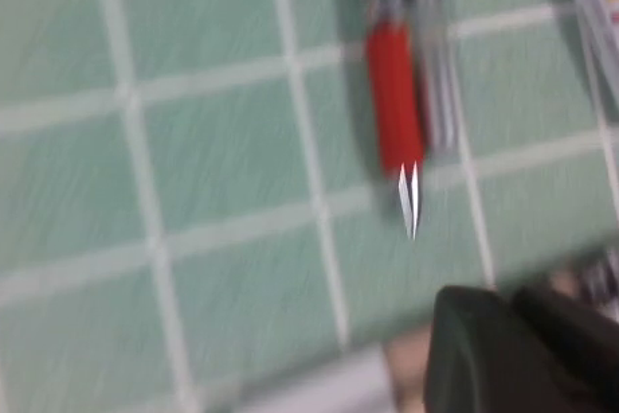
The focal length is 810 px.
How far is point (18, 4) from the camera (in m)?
0.230
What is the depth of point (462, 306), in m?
0.107
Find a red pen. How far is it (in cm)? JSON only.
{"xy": [404, 123], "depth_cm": 24.6}
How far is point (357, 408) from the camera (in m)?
0.238
